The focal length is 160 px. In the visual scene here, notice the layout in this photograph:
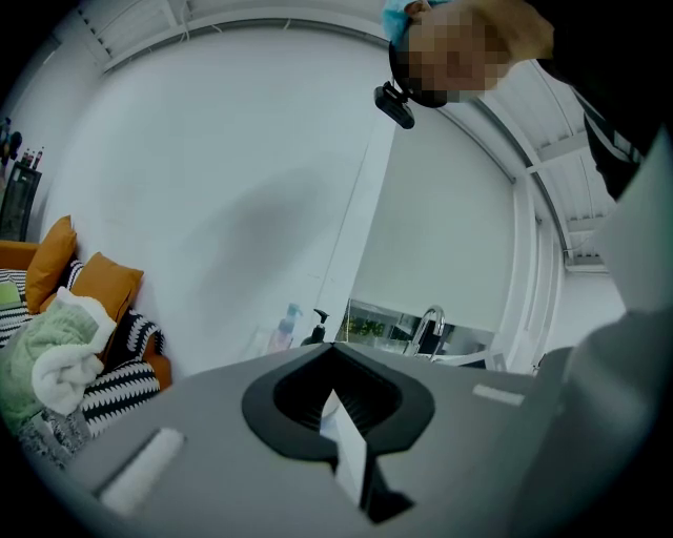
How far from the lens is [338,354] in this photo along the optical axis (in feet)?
0.320

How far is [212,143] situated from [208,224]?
321 millimetres

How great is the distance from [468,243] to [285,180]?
107.8 centimetres

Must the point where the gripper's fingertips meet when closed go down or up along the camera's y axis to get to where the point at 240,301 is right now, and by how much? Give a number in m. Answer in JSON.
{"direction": "down", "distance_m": 0.051}

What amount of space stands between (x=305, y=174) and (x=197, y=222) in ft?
1.261

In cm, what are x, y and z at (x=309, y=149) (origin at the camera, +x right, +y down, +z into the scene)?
(-7.7, -40.4, 47.1)

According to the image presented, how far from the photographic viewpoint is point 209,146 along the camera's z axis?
15.95 inches

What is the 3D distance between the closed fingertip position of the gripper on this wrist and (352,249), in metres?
0.408

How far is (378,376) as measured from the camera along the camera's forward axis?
0.066m

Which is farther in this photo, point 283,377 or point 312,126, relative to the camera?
point 312,126

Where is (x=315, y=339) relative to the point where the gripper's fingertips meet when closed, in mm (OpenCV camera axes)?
(-42, 100, 203)

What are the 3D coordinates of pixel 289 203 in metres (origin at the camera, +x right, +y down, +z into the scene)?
(-0.131, -0.197, 0.462)

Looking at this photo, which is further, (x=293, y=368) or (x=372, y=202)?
(x=372, y=202)

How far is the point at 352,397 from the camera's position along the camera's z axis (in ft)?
0.276

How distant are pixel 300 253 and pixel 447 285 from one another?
2.697ft

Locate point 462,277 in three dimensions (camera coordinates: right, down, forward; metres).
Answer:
(0.789, 0.068, 0.806)

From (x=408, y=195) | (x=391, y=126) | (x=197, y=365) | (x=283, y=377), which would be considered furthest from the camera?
(x=408, y=195)

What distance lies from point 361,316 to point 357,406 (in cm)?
79.8

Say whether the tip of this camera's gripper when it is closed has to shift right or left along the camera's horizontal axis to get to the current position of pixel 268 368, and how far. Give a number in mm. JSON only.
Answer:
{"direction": "left", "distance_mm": 40}

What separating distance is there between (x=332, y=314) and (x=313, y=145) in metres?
0.580

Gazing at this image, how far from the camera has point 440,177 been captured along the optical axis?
2.540ft

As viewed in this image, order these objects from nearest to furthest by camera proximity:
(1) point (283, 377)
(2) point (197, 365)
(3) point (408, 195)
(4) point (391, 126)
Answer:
(1) point (283, 377) < (2) point (197, 365) < (4) point (391, 126) < (3) point (408, 195)

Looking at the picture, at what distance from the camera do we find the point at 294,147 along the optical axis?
0.462 metres

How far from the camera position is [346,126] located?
0.495 m

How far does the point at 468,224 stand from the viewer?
81.9 centimetres

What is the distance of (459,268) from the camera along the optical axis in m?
0.798

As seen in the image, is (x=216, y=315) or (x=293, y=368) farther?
(x=216, y=315)
